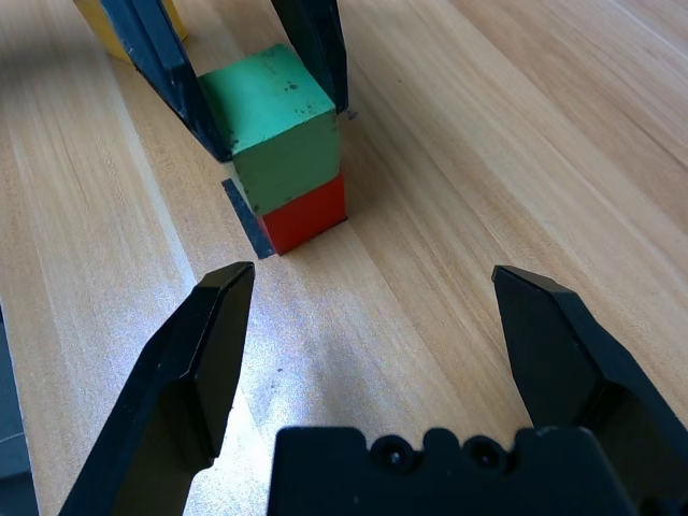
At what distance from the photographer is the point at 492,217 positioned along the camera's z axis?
21.0 cm

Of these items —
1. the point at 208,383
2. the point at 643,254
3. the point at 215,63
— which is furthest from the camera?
the point at 215,63

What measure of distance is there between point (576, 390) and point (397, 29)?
0.836ft

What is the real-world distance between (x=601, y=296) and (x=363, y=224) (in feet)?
0.372

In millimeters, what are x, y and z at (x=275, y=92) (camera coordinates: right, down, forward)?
(-22, -57, 148)

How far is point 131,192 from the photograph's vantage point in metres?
0.228

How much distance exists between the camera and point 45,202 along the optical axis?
229mm

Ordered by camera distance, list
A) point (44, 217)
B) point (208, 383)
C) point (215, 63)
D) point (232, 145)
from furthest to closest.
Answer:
point (215, 63), point (44, 217), point (232, 145), point (208, 383)

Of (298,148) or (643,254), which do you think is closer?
(298,148)

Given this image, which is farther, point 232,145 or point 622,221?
point 622,221

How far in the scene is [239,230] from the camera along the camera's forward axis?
0.703 ft

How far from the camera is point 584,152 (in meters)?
0.224

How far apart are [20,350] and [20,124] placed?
0.147 metres

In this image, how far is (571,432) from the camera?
0.202ft

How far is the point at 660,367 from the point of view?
0.175 metres

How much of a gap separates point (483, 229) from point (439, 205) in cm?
2.5

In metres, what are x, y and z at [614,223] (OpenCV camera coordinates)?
(0.135, -0.017, 0.205)

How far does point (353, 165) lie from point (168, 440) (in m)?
0.178

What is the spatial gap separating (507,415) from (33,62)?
1.144 feet

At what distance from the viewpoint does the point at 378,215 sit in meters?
0.214

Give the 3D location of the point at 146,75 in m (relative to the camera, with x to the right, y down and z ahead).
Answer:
(-0.057, -0.054, 0.125)

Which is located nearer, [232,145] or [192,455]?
[192,455]

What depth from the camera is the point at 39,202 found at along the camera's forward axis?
229mm
